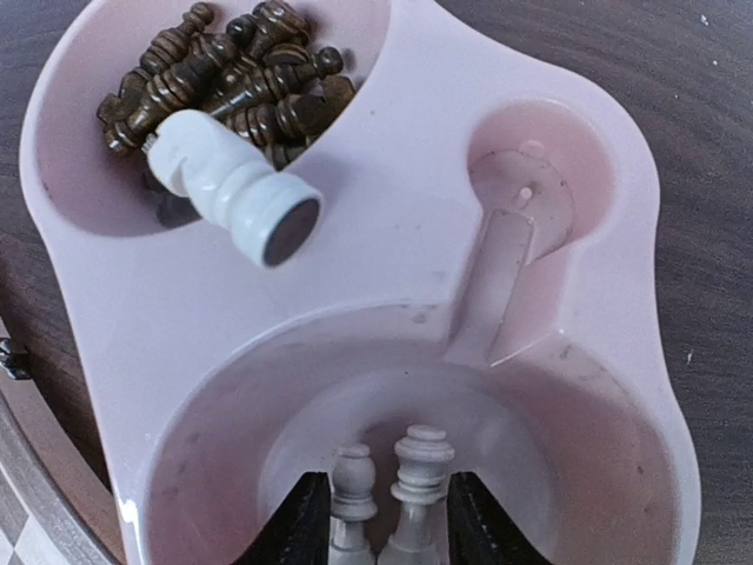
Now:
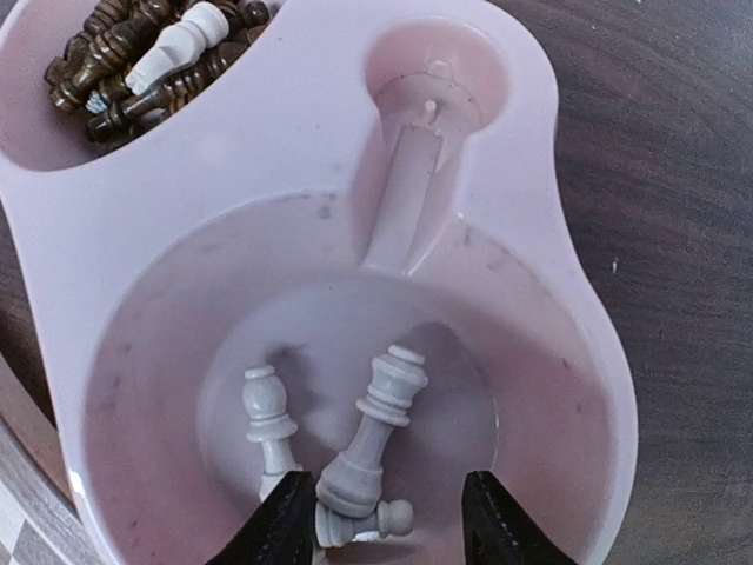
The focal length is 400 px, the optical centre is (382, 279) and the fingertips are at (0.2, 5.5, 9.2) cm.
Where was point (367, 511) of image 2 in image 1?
out of view
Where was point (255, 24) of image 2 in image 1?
[328, 73]
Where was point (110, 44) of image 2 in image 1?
[169, 85]
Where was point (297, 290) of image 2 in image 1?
[371, 374]
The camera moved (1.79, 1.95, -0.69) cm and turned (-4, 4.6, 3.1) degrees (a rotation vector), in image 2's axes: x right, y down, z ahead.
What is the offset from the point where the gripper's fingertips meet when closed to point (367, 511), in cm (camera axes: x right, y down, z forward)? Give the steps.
Match in image 1: out of view, so can't triangulate
Estimated depth ≈ 9.5 cm
Right of the camera ≈ -0.4 cm
Down from the camera ≈ 6.2 cm
From the fingertips = (right, down, depth) - fingertips = (-0.4, 6.2, 9.5) - (0.2, 5.5, 9.2) = (-0.6, 0.7, 0.3) cm
Between the fingers? yes
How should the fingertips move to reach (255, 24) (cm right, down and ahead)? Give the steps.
Match in image 1: (328, 73)
Lens distortion: too large to triangulate
Estimated depth ≈ 12.4 cm
Right of the camera ≈ -4.7 cm
Down from the camera ≈ -9.6 cm
From the fingertips = (right, down, depth) - fingertips = (-4.7, -9.6, 12.4) - (0.2, 5.5, 9.2) = (-4.9, -15.1, 3.2) cm
Between the fingers? no
